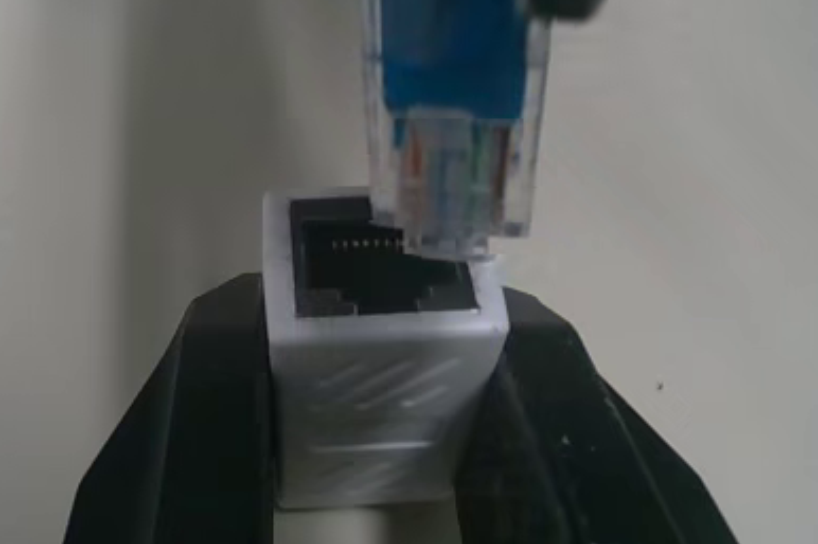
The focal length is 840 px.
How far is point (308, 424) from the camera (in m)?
0.08
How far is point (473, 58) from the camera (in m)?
0.06
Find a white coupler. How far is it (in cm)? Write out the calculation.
Position in the image: (380, 354)
Edges: (269, 354), (504, 340)
Apparent span = √((504 − 269)² + (354 − 340)²) = 235 px
Actual span ≈ 2.0 cm
Depth = focal length × actual span / apparent span = 840 × 2.0 / 235 = 7.1 cm
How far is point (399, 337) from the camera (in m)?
0.07
